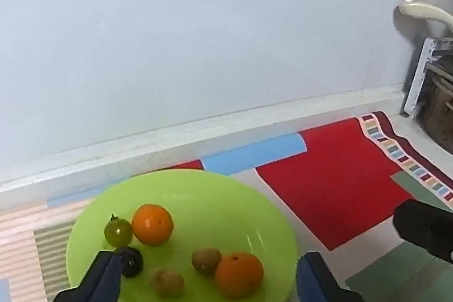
> How wide should I open the fingers to get around the orange near (154, 225)?
Best guess: 1.6 inches.
> What distance separates the orange near (154, 225) from the green fruit near (119, 233)?
About 1.4 inches apart.
> Which is nearer in depth, the green fruit near (119, 233) or the lime-green plate near (213, 209)?
The green fruit is closer.
